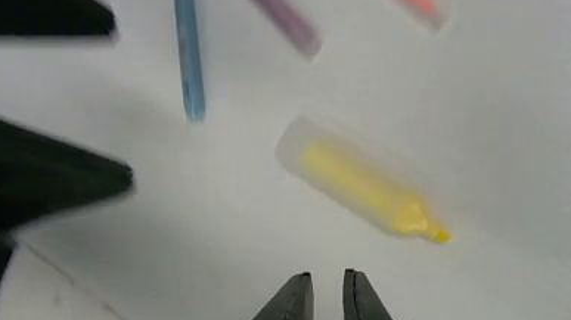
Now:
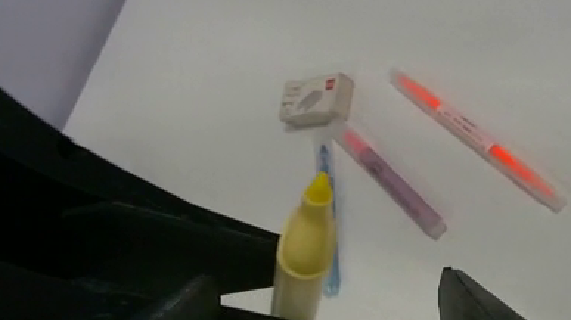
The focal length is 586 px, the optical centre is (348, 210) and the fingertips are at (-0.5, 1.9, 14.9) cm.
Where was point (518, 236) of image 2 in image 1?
[397, 56]
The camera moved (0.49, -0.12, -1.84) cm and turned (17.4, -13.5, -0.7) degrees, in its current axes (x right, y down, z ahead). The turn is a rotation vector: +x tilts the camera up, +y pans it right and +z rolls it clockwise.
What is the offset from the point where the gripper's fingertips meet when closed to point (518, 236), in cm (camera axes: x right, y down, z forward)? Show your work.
In image 1: (397, 56)
Lens distortion: small
With the camera's turn undone = (397, 56) rotated by (-17.4, 13.5, 0.7) degrees = (539, 237)
Disparity in x = 539 - 518 = 21 px
Pixels from centre = 539 - 348 = 191 px
Depth = (focal length · move right - pixels from centre · move ahead) / disparity = (586 · 0.49 - 191 · (-1.84)) / 21 = (287.14 - (-351.44)) / 21 = 638.58 / 21 = 30.4 cm
Right of the camera = (x - centre x) · depth / focal length = (518 - 348) · 30.4 / 586 = 8.8 cm
Down from the camera = (y - centre y) · depth / focal length = (236 - 210) · 30.4 / 586 = 1.3 cm
Offset = (right, down, depth) - fingertips = (8.8, 1.3, 30.4) - (-0.5, 1.9, 14.9) = (9.3, -0.6, 15.5) cm
Would closing now pinch that exact spot? no
